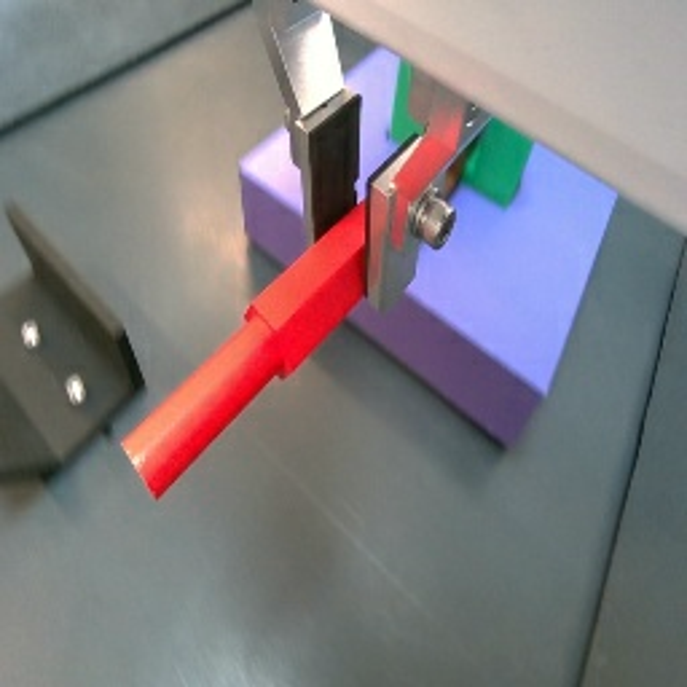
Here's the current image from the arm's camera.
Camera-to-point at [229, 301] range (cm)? 31.1 centimeters
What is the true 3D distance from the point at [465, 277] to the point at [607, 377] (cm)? 13.5 centimeters
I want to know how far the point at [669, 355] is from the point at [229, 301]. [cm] 32.4 centimeters
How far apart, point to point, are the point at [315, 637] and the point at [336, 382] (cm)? 11.8 centimeters
